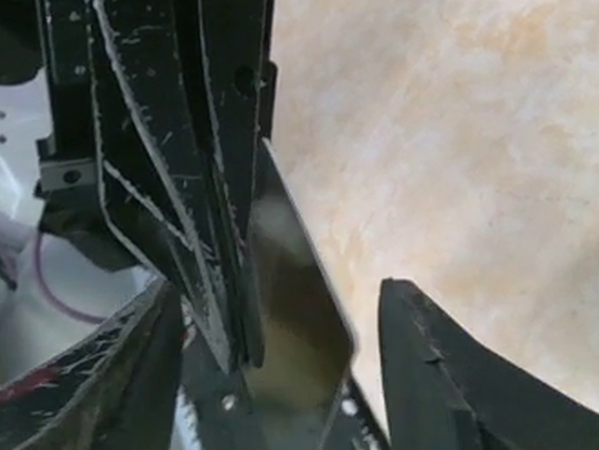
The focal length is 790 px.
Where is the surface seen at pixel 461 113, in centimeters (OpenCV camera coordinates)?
(10.0, -6.9, 48.1)

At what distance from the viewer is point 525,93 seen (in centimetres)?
45.0

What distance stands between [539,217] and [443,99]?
0.401 feet

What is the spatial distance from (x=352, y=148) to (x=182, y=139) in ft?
1.112

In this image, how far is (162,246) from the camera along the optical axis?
0.816ft

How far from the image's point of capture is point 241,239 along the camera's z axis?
8.68 inches

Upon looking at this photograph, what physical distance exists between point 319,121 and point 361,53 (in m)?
0.059

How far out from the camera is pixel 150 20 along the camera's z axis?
0.686 ft

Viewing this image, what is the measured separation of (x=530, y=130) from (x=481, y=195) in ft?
0.149

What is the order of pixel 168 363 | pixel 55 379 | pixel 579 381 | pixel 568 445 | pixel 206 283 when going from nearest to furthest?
1. pixel 568 445
2. pixel 55 379
3. pixel 168 363
4. pixel 206 283
5. pixel 579 381

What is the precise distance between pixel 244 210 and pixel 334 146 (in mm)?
348

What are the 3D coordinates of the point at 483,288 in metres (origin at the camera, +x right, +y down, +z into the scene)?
(0.098, 0.033, 0.421)

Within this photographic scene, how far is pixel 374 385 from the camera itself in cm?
44.9

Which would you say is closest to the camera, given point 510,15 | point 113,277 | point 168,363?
point 168,363

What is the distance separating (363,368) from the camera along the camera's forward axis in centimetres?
46.1

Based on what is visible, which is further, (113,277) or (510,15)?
(113,277)

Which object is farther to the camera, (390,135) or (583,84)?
(390,135)

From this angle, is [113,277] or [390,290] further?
[113,277]

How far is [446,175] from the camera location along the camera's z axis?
47.1 centimetres

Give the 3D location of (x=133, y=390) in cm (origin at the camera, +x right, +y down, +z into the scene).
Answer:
(-1.9, 1.9, 9.4)

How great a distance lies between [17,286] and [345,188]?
467 mm

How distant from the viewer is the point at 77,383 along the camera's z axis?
0.093 m

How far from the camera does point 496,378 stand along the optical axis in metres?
0.095
